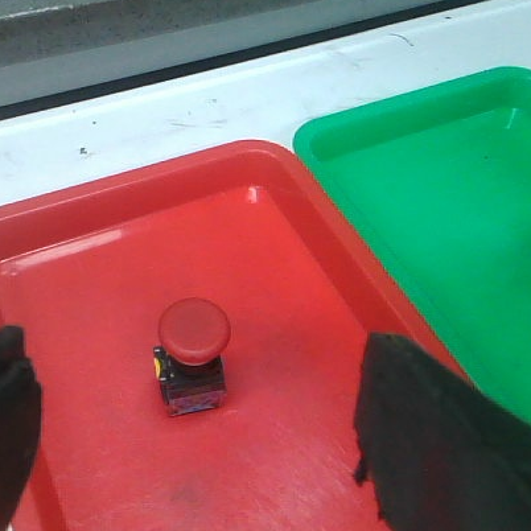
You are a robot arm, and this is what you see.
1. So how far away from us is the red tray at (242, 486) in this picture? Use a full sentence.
The estimated depth of the red tray at (242, 486) from the camera is 36.1 cm.
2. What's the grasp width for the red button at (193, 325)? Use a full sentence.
Side to side, the width of the red button at (193, 325) is about 3.6 cm.
